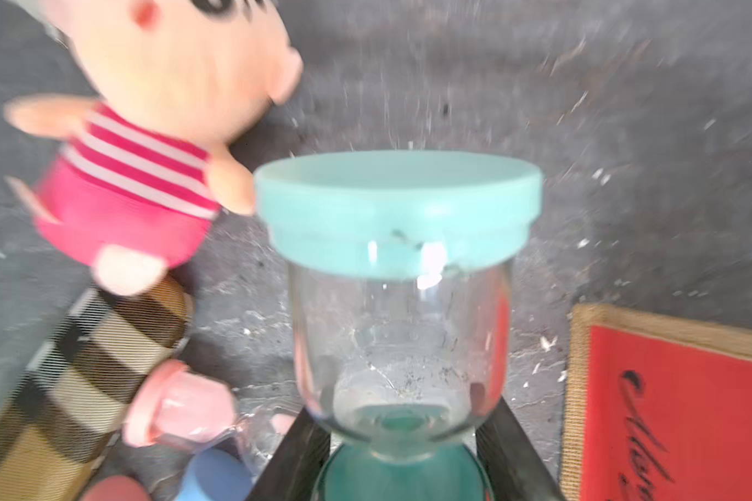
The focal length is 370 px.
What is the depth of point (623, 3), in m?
0.314
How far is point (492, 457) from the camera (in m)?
0.080
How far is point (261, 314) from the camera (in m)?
0.248
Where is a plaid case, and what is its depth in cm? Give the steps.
Position in the image: (35, 458)
Edge pixels: (18, 385), (108, 444)
Span in pixels = √((108 - 18)² + (444 - 385)²) = 108 px
Physical span ≈ 5.7 cm
Distance from the camera = focal length × physical span / span in pixels = 370 × 5.7 / 108 = 19.5 cm
